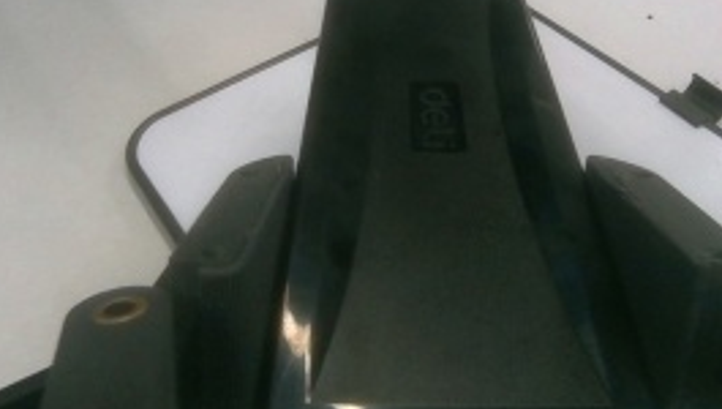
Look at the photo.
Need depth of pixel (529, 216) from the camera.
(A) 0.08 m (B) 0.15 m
(A)

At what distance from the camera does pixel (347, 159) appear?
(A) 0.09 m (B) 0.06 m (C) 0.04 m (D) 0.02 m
(A)

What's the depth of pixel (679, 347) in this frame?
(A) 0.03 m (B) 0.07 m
(B)

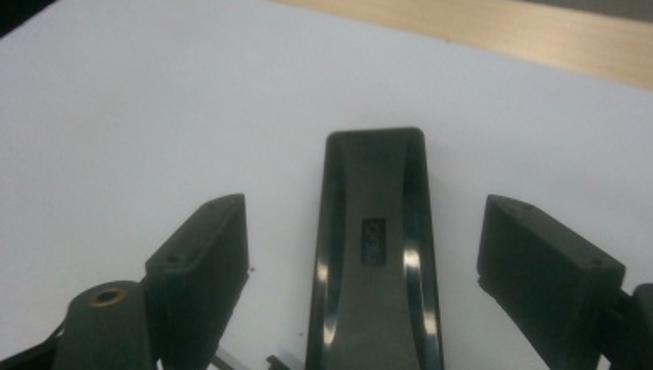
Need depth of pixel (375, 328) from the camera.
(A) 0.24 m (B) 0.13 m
(B)

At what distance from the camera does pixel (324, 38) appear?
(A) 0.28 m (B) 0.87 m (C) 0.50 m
(A)

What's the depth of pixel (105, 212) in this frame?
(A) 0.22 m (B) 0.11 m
(A)

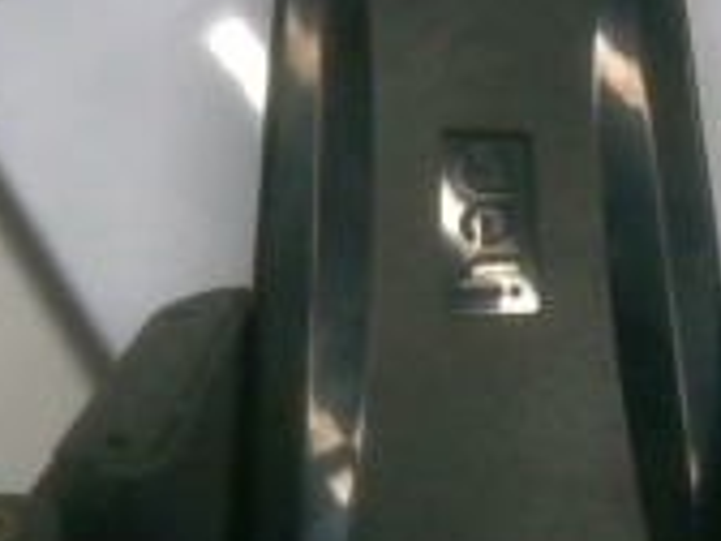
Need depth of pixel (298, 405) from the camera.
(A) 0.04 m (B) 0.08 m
(B)

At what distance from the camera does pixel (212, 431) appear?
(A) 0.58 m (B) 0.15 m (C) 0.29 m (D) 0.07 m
(D)

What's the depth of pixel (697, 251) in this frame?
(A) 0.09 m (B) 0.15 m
(A)

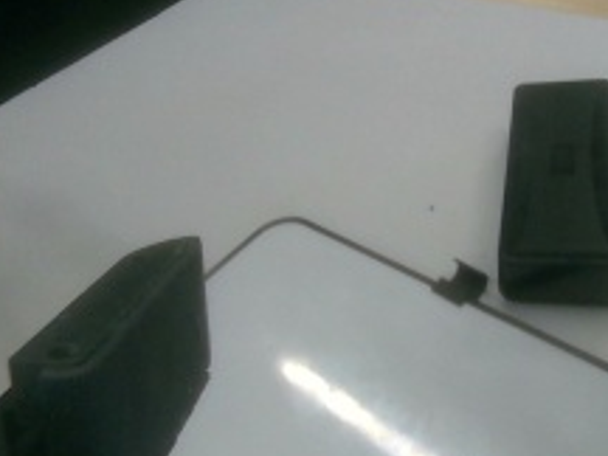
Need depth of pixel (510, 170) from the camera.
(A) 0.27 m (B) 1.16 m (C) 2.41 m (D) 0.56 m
(A)

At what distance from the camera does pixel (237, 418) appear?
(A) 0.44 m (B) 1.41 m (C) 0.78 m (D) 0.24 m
(D)

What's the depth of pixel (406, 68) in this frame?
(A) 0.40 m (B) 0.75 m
(A)

